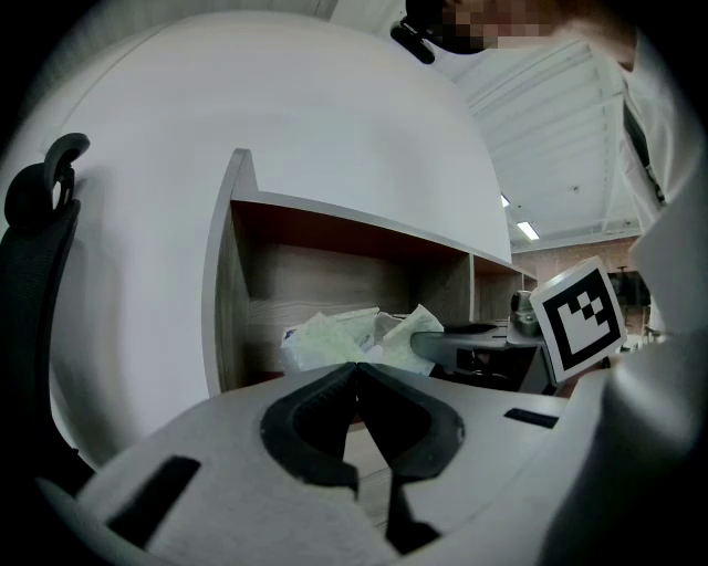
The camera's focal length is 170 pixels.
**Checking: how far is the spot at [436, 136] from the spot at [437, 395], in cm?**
They're about 71.4 cm apart.

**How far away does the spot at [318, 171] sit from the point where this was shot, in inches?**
About 10.6 in.

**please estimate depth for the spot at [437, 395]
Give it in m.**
Its depth is about 0.062 m.

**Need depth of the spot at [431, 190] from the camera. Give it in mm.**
Looks like 388 mm.

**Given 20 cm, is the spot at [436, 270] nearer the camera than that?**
No.

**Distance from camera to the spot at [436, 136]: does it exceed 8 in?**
Yes.

